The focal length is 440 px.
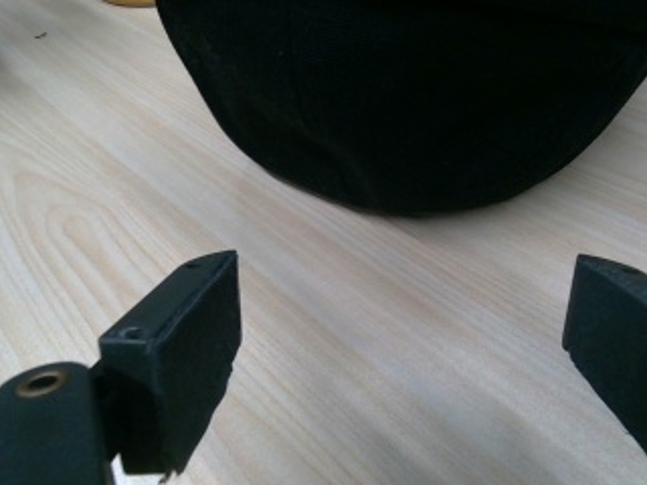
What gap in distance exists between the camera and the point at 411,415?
0.123 meters

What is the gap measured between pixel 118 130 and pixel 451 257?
0.188 m

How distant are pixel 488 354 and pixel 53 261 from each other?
0.565ft

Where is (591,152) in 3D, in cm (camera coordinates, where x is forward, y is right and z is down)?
(17.1, 11.0, -3.7)

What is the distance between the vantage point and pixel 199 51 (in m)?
0.148

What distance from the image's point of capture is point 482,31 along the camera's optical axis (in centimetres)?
10.5

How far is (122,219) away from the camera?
19.7cm

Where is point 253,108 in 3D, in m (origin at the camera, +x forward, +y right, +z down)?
(0.154, -0.024, -0.046)

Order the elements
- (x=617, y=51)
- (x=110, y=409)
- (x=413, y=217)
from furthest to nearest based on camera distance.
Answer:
1. (x=413, y=217)
2. (x=617, y=51)
3. (x=110, y=409)

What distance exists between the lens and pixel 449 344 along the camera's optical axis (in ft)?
0.438

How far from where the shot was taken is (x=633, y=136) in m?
0.172

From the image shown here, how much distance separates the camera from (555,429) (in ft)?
0.371

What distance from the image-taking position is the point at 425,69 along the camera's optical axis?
0.113 meters

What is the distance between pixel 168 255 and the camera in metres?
0.178

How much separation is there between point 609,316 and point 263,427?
0.316ft

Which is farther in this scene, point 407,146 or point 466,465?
point 407,146

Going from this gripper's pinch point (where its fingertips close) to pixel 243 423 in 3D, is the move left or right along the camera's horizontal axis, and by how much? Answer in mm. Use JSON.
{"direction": "left", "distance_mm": 41}

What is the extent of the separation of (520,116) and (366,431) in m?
0.101

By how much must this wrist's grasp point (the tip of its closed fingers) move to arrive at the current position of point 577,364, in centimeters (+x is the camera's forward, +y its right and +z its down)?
(-2.3, 3.6, 1.9)

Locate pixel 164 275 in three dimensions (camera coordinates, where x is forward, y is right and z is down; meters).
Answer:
(0.172, -0.060, 0.013)

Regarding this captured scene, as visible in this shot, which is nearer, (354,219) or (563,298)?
(563,298)

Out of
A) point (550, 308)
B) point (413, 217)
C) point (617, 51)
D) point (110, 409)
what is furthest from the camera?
point (413, 217)

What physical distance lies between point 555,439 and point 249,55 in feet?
0.446

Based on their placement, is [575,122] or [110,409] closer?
[110,409]

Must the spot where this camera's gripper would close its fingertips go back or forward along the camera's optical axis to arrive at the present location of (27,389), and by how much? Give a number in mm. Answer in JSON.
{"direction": "back", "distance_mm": 50}

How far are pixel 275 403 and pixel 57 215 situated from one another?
0.461 feet

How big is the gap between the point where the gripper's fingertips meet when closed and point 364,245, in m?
0.052
